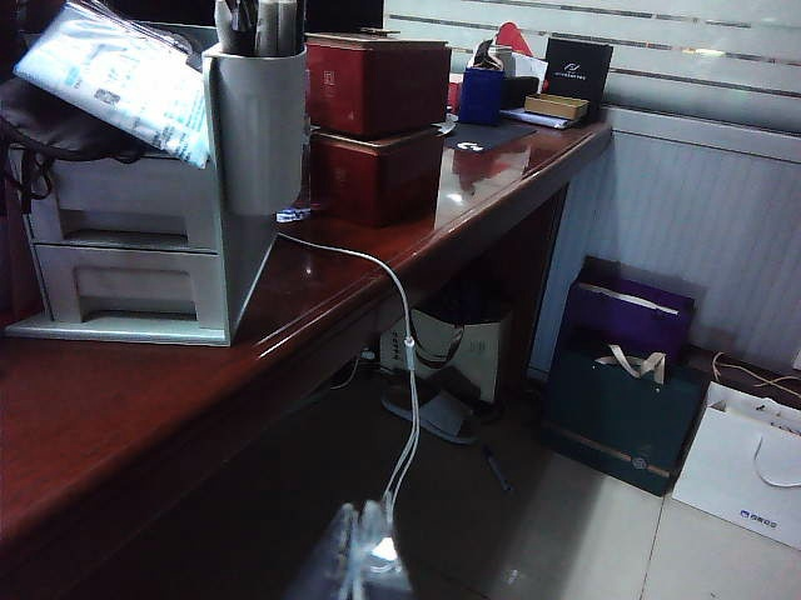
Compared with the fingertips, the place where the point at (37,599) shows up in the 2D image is lower.
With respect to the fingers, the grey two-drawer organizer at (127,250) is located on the left.
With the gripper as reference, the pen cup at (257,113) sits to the left.
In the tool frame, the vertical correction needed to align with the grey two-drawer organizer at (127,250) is 8.6 cm down.
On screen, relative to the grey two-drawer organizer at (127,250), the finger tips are lower.
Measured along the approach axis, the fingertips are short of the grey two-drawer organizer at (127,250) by 26.7 cm.
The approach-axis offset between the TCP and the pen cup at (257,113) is 28.1 cm.
